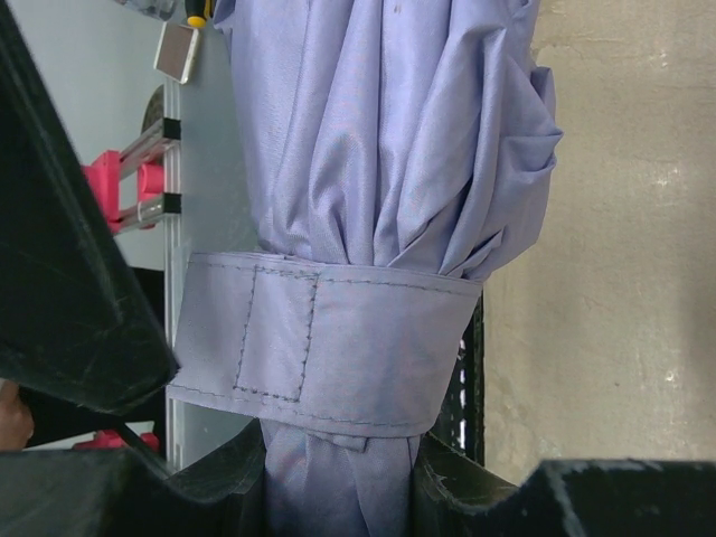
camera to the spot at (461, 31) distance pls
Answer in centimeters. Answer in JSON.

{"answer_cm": 8.1}

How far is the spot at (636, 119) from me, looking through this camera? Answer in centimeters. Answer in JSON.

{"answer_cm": 23.3}

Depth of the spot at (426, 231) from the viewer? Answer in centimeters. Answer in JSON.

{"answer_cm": 8.6}

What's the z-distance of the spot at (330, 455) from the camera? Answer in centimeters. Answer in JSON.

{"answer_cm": 8.5}

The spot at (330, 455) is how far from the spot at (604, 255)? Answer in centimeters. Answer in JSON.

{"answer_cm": 20.8}

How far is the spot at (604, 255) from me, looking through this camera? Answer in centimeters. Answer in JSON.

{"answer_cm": 24.4}

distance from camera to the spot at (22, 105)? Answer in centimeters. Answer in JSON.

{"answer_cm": 7.0}

